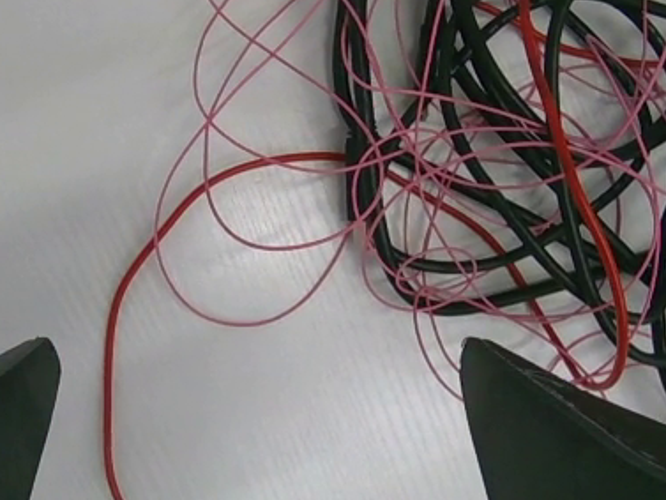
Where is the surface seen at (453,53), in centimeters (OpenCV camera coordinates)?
(4.8, -7.9, 28.8)

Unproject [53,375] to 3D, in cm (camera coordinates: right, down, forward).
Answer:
(-6.0, 2.7, 14.3)

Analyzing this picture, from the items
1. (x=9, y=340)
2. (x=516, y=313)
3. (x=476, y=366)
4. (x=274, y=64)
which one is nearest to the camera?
(x=476, y=366)

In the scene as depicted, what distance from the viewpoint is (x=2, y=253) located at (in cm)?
26.3

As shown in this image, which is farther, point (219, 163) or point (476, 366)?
point (219, 163)

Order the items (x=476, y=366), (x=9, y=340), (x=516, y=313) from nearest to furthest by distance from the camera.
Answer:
(x=476, y=366)
(x=9, y=340)
(x=516, y=313)

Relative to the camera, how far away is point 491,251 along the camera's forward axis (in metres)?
0.308

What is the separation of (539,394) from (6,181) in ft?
0.746

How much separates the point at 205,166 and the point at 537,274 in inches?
5.98

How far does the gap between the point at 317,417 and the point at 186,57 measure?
6.26 inches

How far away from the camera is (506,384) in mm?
125

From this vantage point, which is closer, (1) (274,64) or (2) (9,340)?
(2) (9,340)

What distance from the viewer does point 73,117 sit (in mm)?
269

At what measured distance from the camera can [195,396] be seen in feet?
0.923

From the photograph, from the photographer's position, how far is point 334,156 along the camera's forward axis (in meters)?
0.293

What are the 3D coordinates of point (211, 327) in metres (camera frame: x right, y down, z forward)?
(-0.051, 0.032, 0.283)

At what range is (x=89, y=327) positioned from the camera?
27.1 centimetres

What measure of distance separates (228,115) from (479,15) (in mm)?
117

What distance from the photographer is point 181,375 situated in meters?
0.280

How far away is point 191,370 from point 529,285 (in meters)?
0.150

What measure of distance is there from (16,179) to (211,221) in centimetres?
7.9

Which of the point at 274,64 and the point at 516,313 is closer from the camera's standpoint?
the point at 274,64

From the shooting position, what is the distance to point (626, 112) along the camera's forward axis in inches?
12.64
